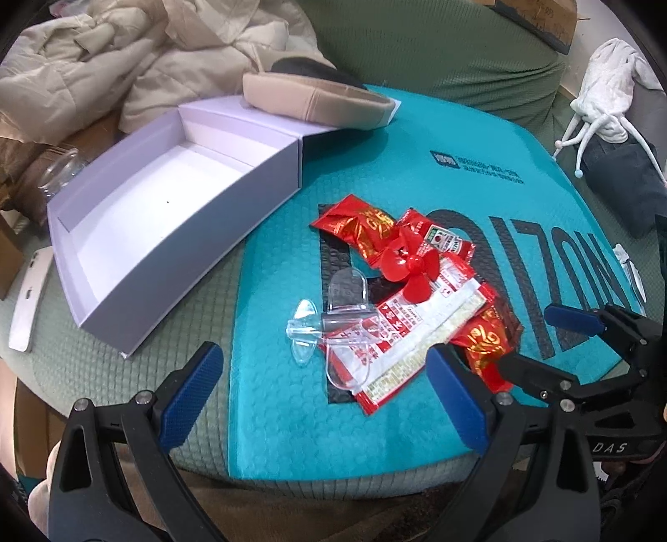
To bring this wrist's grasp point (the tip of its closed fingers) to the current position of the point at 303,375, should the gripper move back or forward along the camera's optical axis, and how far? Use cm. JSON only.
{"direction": "forward", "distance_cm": 2.4}

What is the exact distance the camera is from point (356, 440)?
0.131 meters

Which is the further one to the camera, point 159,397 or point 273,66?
point 273,66

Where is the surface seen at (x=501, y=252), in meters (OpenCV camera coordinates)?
(0.188, -0.017, 0.227)

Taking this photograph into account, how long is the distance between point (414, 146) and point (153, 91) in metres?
0.416

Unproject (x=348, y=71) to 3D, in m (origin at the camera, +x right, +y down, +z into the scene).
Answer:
(0.053, -0.453, 0.465)

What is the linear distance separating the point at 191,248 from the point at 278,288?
0.070m

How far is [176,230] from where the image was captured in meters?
0.141

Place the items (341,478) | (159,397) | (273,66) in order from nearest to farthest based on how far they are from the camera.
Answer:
(159,397) → (341,478) → (273,66)

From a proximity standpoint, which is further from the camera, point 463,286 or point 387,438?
point 463,286

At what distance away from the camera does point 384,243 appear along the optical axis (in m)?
0.197

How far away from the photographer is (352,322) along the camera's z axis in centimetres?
16.7

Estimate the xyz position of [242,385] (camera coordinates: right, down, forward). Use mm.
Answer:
(-54, 76, 148)

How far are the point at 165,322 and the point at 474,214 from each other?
1.058 ft

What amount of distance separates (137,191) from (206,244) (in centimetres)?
17.2

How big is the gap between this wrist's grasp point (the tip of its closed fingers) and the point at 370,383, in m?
0.052

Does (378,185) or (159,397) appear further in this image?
(378,185)

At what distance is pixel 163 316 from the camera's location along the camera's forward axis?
0.163 metres

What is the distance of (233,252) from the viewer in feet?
0.673

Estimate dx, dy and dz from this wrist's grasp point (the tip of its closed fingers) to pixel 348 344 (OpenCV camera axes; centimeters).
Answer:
(1.5, 1.5, 3.2)

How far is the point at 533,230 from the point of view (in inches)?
10.02

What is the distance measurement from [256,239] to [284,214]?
0.119 feet

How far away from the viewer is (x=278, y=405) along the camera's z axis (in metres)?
0.142

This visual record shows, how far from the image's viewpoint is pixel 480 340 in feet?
0.499

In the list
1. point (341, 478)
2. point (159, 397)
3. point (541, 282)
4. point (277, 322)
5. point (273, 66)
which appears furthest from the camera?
point (273, 66)

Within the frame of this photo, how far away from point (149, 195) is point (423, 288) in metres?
0.295

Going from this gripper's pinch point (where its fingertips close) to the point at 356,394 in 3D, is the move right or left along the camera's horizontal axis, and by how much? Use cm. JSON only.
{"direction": "right", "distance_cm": 1.9}
